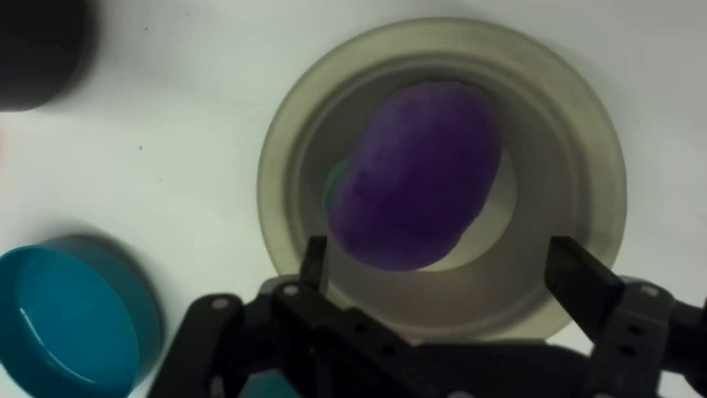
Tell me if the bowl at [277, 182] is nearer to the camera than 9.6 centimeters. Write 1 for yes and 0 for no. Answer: 0
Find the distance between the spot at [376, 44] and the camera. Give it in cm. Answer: 16.6 centimeters or so.
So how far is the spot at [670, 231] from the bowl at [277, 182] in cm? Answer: About 18.9 centimeters.
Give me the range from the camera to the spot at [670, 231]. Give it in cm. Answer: Depth: 19.5 centimeters.
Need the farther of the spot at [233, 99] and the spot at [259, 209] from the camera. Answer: The spot at [233, 99] is the farther one.
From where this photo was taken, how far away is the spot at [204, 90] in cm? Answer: Roughly 22.1 centimeters from the viewpoint.
